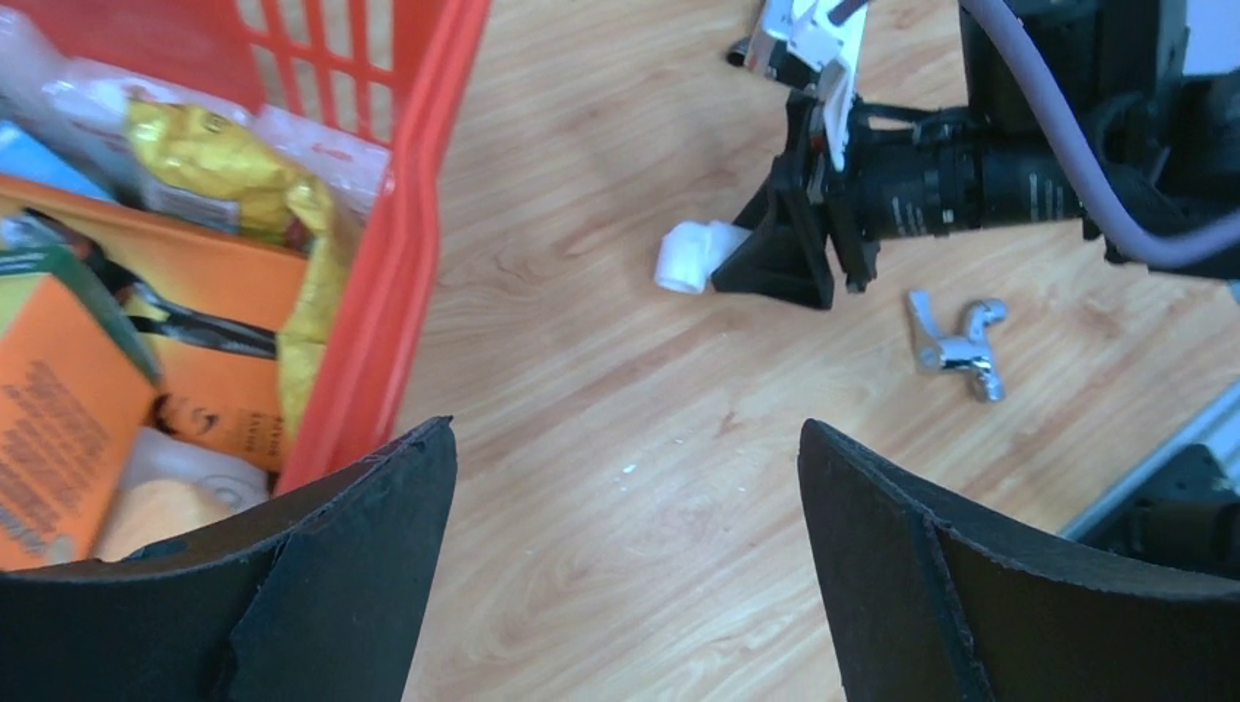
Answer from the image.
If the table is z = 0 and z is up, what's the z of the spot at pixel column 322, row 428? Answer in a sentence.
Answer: It's 24 cm up.
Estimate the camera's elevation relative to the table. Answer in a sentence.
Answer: The camera is at 40 cm.
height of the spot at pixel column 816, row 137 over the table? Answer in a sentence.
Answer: Its height is 15 cm.
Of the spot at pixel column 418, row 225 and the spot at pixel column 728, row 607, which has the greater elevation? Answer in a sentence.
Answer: It's the spot at pixel column 418, row 225.
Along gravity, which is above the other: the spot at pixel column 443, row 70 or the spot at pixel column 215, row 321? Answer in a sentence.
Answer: The spot at pixel column 443, row 70 is higher.
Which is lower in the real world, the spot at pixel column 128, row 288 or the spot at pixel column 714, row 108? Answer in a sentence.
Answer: It's the spot at pixel column 714, row 108.
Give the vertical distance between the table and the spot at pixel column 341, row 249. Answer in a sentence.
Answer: It's 14 cm up.
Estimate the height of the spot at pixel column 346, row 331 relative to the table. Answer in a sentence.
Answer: It's 24 cm up.
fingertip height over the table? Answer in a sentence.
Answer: The tips are 26 cm up.
